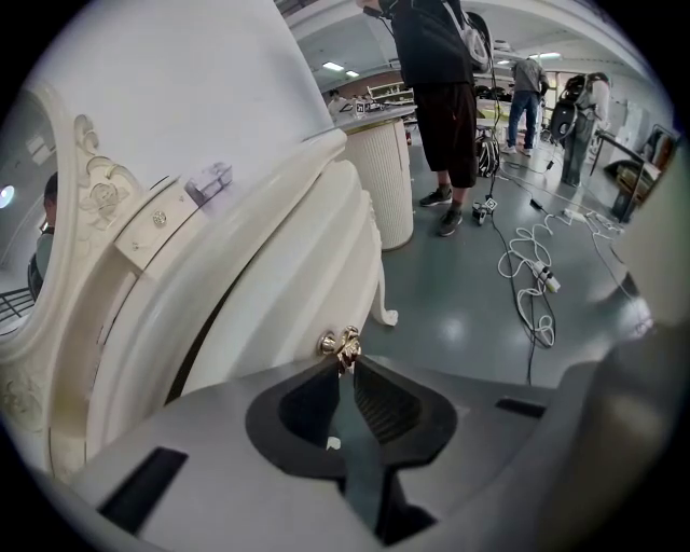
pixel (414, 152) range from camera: 208.0 cm.
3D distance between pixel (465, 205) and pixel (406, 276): 87.4 cm.
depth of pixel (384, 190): 74.3 cm.
